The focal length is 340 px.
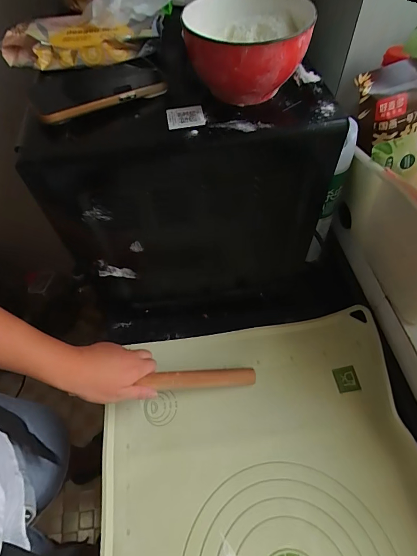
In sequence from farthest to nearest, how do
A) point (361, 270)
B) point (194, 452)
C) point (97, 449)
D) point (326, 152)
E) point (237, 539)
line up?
point (97, 449) → point (361, 270) → point (194, 452) → point (237, 539) → point (326, 152)

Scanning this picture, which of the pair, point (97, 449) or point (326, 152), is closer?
point (326, 152)

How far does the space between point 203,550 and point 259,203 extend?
1.437 ft

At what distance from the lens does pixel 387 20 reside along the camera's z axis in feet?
1.54

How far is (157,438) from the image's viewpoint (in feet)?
1.66

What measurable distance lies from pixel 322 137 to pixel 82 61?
30.2cm

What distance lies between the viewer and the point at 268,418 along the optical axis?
0.53m

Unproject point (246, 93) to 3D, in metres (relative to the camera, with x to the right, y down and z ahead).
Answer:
(0.038, -0.187, 0.338)

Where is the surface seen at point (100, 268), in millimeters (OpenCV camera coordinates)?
(-151, -13, 467)

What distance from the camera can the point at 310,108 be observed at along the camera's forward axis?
13.60 inches

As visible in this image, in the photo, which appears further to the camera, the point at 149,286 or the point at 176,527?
the point at 149,286

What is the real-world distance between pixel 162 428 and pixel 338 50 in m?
0.63

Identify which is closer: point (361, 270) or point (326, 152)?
point (326, 152)

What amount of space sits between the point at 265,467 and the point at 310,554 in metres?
0.10

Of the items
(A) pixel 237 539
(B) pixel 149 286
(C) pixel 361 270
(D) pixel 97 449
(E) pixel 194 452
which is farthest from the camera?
(D) pixel 97 449

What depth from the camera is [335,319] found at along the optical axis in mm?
578

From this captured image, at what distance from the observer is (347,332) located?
562 mm

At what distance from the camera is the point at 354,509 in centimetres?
45.9

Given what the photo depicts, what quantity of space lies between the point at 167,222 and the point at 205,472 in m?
0.35

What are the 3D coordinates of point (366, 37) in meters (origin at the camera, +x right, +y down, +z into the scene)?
(0.233, -0.355, 0.494)

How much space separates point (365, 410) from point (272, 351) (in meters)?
0.16

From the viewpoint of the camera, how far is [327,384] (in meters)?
0.55

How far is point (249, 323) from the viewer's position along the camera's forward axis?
2.034 feet
